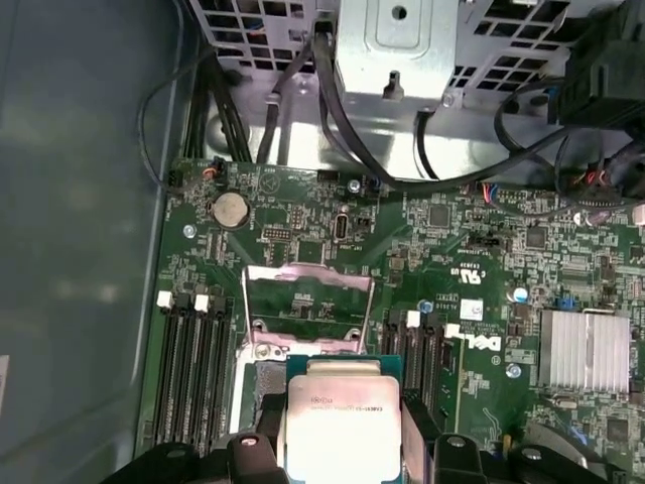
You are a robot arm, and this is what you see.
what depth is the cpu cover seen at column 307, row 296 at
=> About 233 millimetres
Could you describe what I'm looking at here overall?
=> This is the inside of a computer chassis, with a green circuit board full of chips, slots and connectors. Black cables run across the top near perforated metal panels. At the bottom, black gripper fingers hold a square chip with a shiny metal top.
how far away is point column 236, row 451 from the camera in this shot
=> About 100 millimetres
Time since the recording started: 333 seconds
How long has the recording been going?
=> The recording has been going for 333 seconds.
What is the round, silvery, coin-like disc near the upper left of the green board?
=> A coin cell battery
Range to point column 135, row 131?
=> About 199 millimetres
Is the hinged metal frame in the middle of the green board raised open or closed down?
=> Raised open
